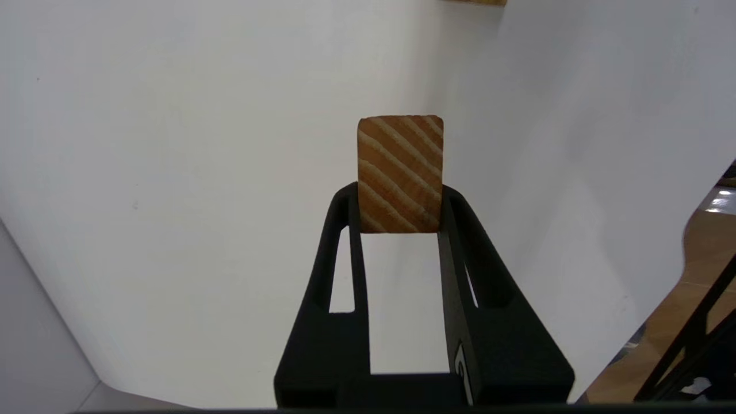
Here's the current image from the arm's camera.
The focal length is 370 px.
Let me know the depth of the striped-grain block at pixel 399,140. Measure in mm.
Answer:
106 millimetres
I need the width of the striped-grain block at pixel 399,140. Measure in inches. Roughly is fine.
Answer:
1 inch
